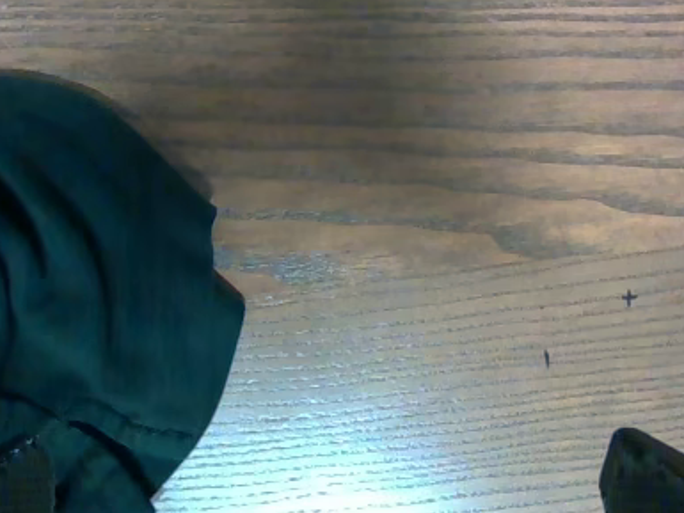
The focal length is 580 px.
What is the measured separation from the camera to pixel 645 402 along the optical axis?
0.216 metres

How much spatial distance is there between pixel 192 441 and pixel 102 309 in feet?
0.176

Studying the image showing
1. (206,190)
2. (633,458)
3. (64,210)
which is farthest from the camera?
(206,190)

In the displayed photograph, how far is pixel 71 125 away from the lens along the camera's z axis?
185 mm

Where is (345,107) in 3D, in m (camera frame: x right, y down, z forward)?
(0.001, -0.053, 0.208)

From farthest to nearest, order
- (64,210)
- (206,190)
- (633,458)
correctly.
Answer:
1. (206,190)
2. (64,210)
3. (633,458)

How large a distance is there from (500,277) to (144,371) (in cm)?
12.8

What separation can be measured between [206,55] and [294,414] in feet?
0.428

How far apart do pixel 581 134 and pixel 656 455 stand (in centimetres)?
16.1

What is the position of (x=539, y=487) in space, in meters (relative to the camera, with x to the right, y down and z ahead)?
(0.071, 0.083, 0.210)

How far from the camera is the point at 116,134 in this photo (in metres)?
0.190

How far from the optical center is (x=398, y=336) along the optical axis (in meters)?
0.207

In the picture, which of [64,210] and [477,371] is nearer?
[64,210]

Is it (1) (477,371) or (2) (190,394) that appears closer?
(2) (190,394)

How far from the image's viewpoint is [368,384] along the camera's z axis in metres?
0.205

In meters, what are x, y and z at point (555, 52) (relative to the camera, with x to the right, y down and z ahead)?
(0.079, -0.076, 0.217)

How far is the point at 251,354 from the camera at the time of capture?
0.201 meters

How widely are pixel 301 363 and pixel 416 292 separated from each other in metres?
0.048

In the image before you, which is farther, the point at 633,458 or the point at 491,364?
the point at 491,364

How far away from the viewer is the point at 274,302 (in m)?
0.202

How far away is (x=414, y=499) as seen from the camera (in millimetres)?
205

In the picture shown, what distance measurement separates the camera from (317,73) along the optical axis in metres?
0.207

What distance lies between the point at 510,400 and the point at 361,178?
96mm
